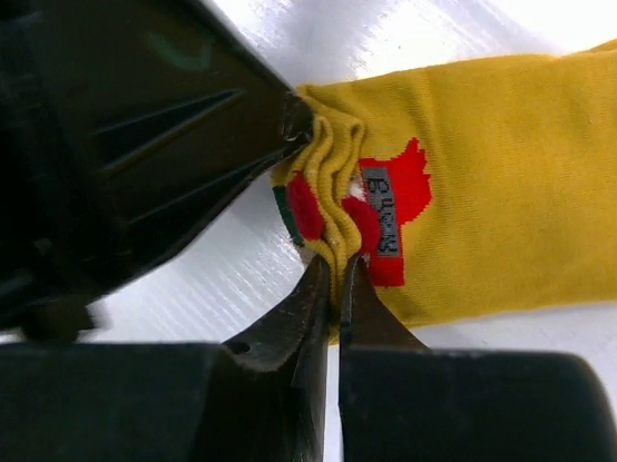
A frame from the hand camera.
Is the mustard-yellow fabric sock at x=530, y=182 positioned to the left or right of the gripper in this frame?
right
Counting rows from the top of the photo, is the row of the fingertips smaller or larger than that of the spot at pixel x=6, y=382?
smaller
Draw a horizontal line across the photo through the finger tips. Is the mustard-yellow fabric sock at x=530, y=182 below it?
no
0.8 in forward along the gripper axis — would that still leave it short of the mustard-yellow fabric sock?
no
